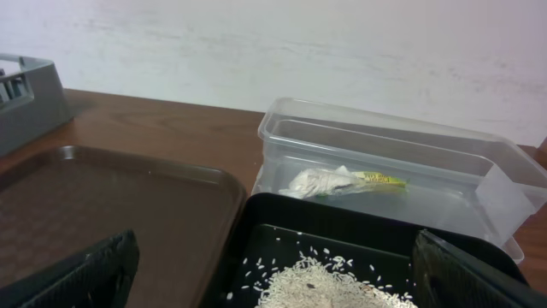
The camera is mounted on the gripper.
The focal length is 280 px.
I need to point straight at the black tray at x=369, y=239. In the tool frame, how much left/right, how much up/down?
right 108 millimetres and down 144 millimetres
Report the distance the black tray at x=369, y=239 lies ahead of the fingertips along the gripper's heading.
168 millimetres
